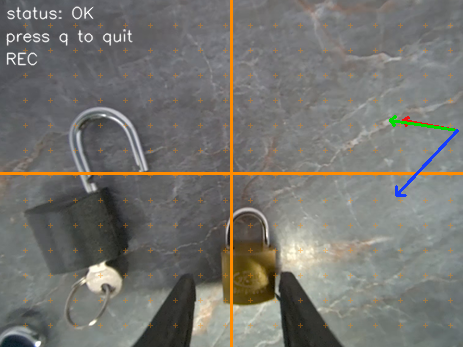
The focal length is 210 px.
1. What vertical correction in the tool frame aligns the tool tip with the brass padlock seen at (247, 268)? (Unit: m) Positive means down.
-0.010
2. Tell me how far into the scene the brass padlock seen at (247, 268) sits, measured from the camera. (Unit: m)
0.091
